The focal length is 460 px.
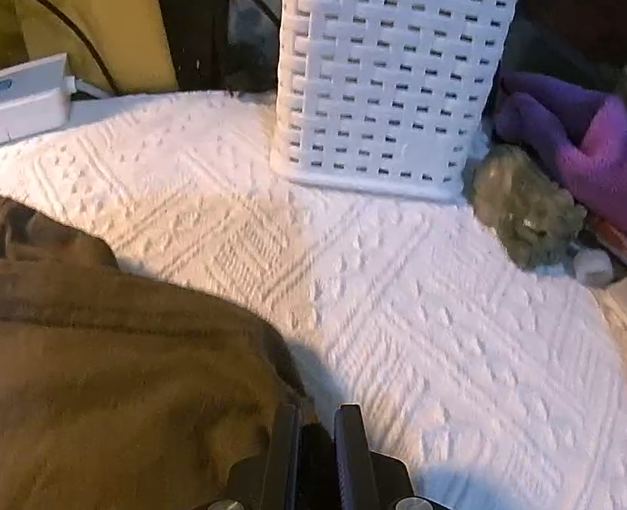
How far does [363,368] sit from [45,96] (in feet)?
0.79

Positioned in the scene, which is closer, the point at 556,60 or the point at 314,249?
the point at 314,249

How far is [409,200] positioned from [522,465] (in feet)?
0.44

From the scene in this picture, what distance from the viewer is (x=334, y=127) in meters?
0.20

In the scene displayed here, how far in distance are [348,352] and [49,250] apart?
123 mm

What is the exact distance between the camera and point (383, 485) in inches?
3.23

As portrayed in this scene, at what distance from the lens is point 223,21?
249mm

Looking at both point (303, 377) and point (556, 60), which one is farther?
point (556, 60)

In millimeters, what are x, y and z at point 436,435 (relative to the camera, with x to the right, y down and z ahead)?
(42, 60, 143)

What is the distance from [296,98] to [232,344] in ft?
0.36

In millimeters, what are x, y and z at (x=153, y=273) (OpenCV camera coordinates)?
(-65, 7, 180)

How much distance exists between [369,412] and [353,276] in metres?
0.06

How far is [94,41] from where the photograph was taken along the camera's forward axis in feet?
0.81

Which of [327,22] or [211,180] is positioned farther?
[211,180]

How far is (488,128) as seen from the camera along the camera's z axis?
11.24 inches

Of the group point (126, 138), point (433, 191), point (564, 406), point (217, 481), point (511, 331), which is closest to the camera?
point (217, 481)

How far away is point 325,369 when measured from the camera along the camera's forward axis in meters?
0.16

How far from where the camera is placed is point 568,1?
23.4cm

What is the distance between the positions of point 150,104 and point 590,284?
0.27 meters

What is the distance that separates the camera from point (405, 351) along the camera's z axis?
0.17 m

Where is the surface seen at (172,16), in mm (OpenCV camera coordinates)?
(-83, -144, 243)

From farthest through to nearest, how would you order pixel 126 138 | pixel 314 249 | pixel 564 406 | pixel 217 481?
pixel 126 138 > pixel 314 249 > pixel 564 406 > pixel 217 481

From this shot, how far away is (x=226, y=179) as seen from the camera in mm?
225
